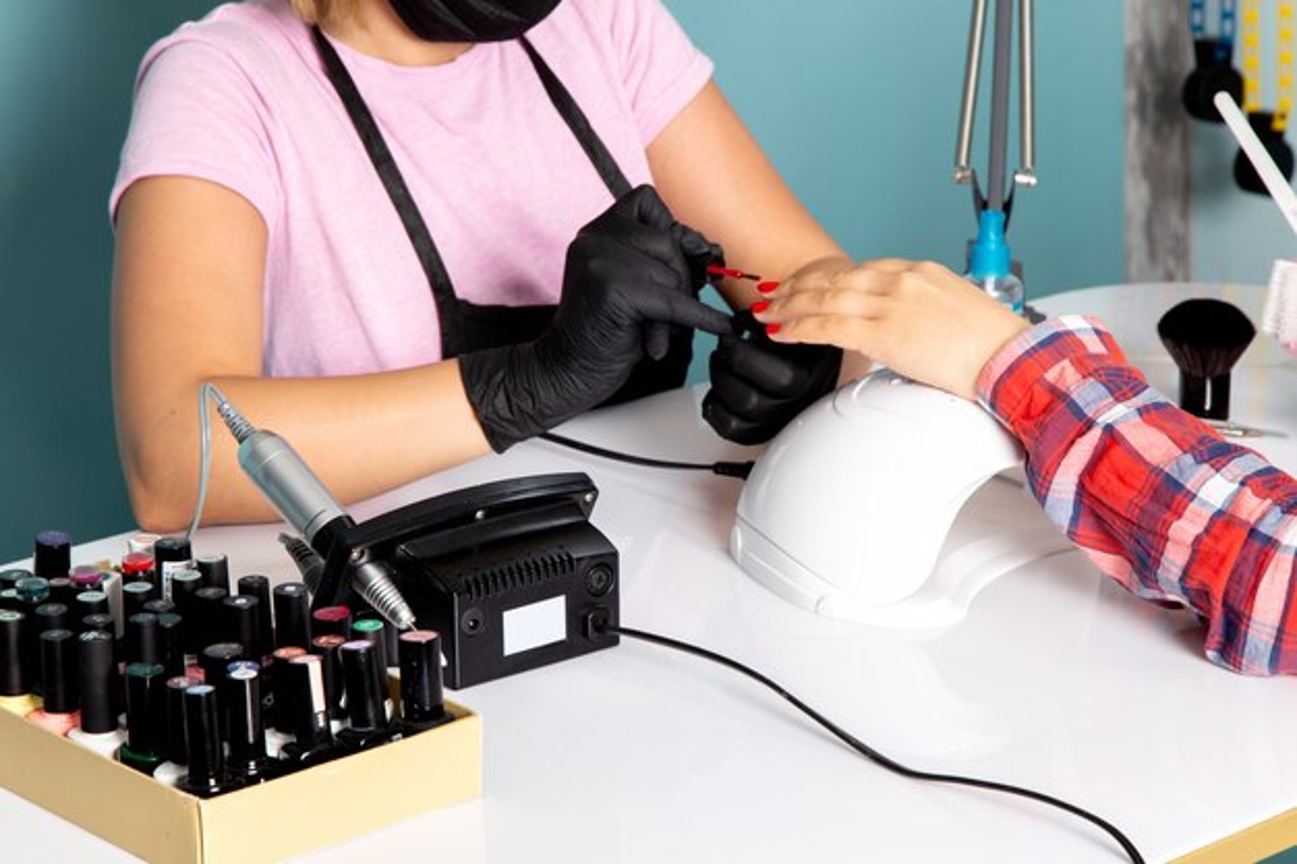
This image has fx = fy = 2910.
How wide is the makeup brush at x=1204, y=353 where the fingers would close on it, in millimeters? Roughly 54 millimeters.
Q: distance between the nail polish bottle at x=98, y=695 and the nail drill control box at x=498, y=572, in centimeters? My estimate is 25.2 centimeters.
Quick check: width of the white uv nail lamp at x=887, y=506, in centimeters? Something like 17.6 centimeters.
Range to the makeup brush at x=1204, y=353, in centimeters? It's 204.1 centimeters away.
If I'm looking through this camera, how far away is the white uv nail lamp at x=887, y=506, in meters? Depth: 1.739 meters.
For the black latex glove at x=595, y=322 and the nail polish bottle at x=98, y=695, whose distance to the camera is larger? The black latex glove is further.
